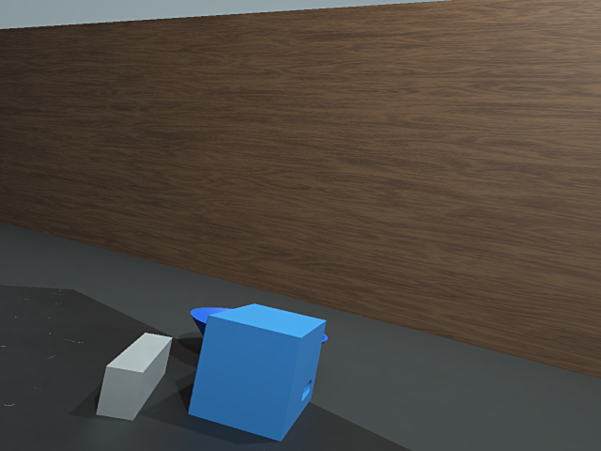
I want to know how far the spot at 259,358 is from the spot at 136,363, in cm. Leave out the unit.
5.7
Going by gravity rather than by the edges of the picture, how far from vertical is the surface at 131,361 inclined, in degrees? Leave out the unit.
90
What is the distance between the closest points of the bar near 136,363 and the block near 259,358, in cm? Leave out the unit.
2.1
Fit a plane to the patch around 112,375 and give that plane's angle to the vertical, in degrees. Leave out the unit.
0
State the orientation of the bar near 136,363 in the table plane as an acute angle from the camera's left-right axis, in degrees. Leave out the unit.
85
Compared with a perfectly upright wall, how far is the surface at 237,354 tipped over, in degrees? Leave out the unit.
0
